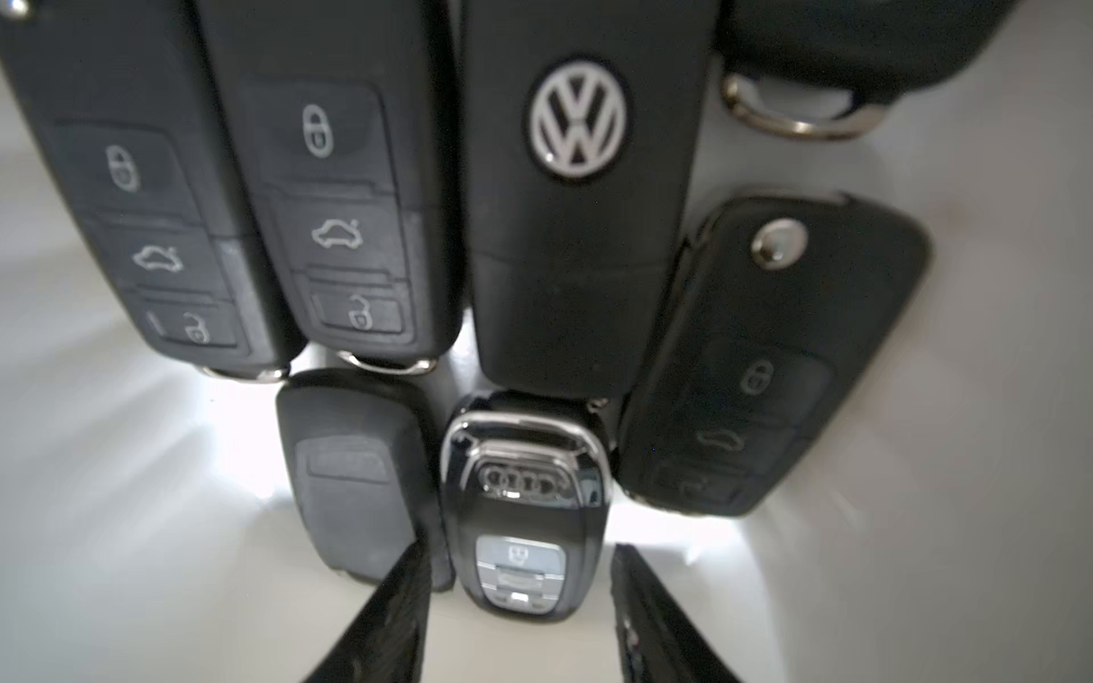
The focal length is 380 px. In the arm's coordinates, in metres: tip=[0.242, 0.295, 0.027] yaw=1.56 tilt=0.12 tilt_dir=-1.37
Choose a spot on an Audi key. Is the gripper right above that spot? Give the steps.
Audi key: pixel (526, 503)
Going straight down, the gripper lands at: (528, 560)
Gap right in the picture ~ 0.000 m
Gap up in the picture ~ 0.021 m
Picture right, in the arm's axes = (cos(yaw), sin(yaw)) = (cos(1.56), sin(1.56)) = (0.011, 1.000)
Picture up, in the arm's axes = (-sin(yaw), cos(yaw)) = (-1.000, 0.011)
Move = gap right * picture right + gap up * picture up = 0.000 * (0.011, 1.000) + 0.021 * (-1.000, 0.011) = (-0.021, 0.000) m
Target = tip + move = (0.242, 0.295) + (-0.021, 0.000) = (0.221, 0.295) m
Length of the move = sqrt((-0.021)**2 + 0.000**2) = 0.021 m
Lined up (within 0.02 m)? 0.021 >= 0.02, so no
